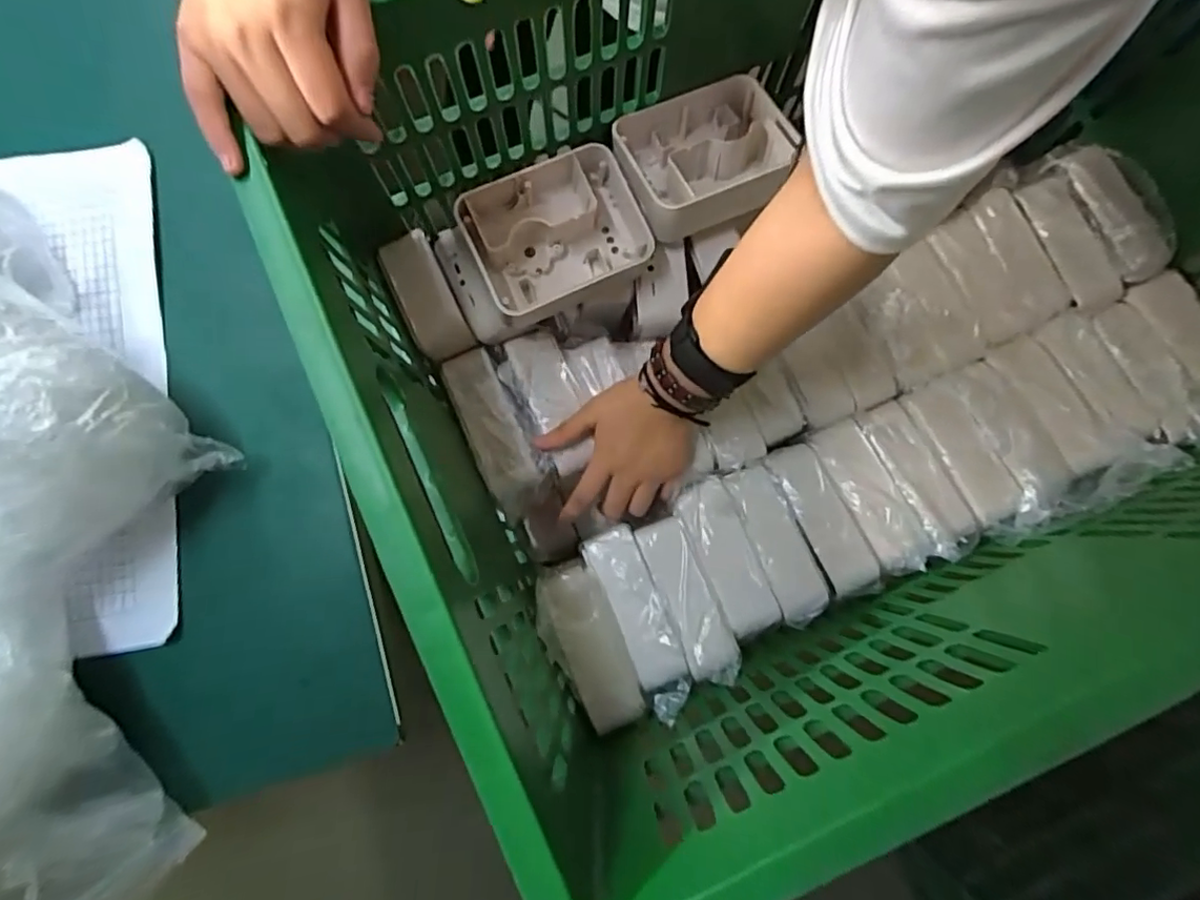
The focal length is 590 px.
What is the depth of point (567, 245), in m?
0.44
